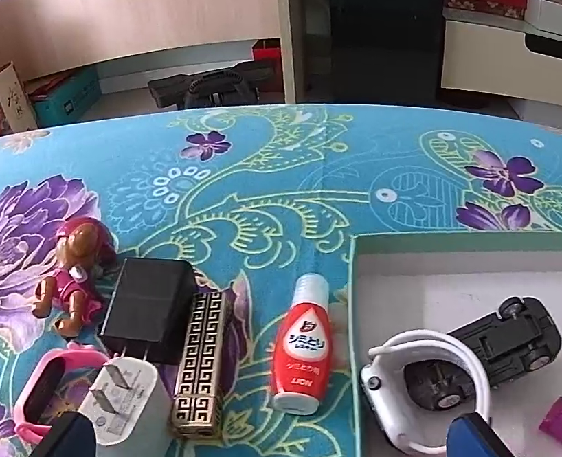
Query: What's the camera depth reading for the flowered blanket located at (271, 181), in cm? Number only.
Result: 31.1
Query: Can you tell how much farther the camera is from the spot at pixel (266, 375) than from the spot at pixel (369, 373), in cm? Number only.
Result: 4.2
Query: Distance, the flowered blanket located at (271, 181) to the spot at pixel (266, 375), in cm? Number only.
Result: 15.4
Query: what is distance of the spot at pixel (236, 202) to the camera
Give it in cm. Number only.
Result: 29.8
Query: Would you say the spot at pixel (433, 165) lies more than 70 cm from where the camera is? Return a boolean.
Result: False
